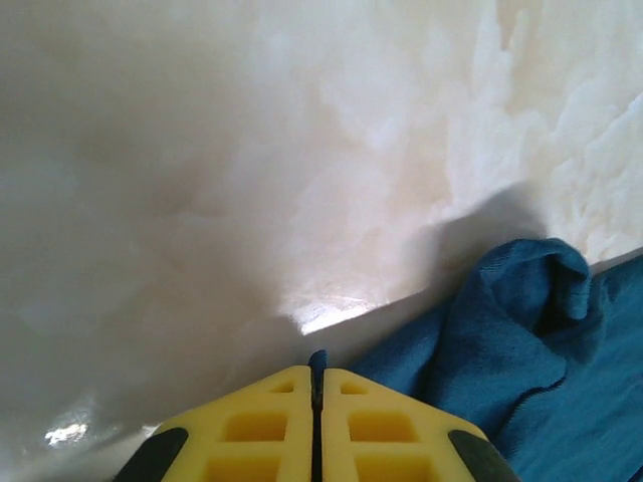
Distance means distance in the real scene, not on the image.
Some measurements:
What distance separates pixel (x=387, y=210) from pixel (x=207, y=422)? About 6.5 centimeters apart.
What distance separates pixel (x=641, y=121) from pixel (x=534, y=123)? About 6.9 centimeters apart.
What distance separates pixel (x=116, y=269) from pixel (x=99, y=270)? About 0.3 centimeters apart.
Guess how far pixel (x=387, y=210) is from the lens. It's 10.3 centimeters away.
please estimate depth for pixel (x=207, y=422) Roughly 6.6 centimeters.
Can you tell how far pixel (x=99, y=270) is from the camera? Close to 7.3 centimeters.
